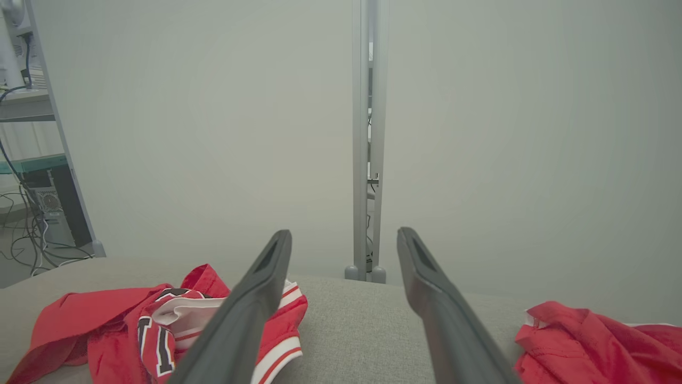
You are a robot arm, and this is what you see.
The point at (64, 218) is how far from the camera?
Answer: 1.273 m
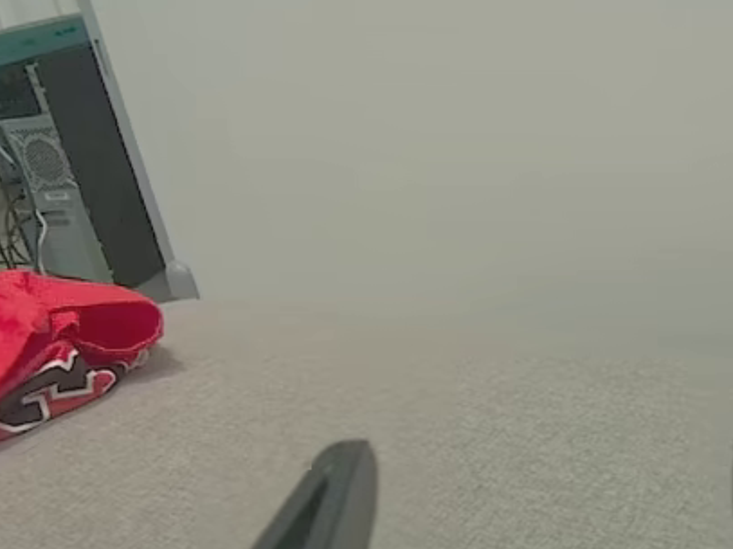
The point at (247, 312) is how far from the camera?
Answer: 0.566 m
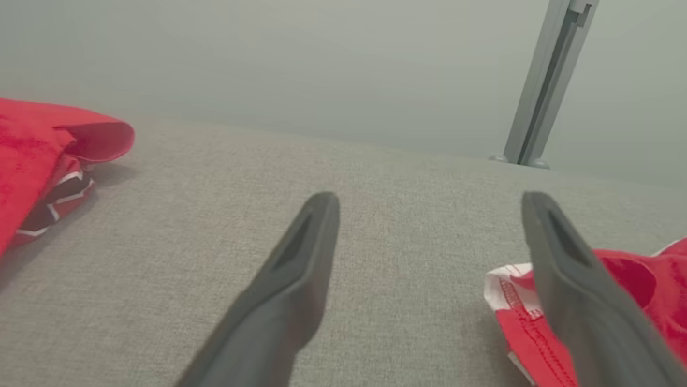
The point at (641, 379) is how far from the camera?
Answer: 0.057 m
